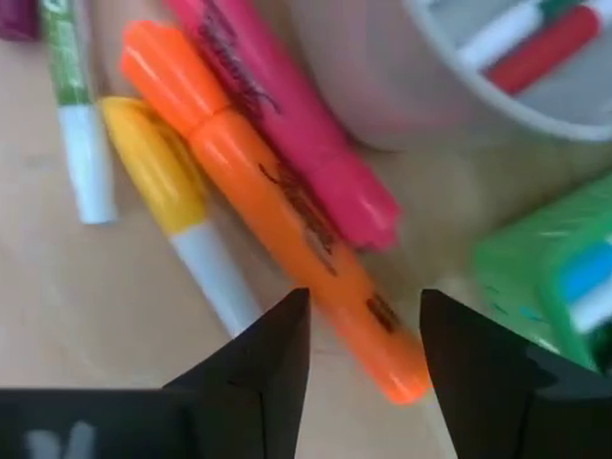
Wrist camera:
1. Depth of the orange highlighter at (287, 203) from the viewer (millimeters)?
106 millimeters
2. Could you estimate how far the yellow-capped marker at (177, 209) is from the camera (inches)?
4.2 inches
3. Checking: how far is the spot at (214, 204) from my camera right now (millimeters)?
118 millimeters
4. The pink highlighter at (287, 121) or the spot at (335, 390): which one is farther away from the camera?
the spot at (335, 390)
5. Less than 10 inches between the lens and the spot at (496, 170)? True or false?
true
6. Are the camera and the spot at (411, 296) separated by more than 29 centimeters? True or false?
false
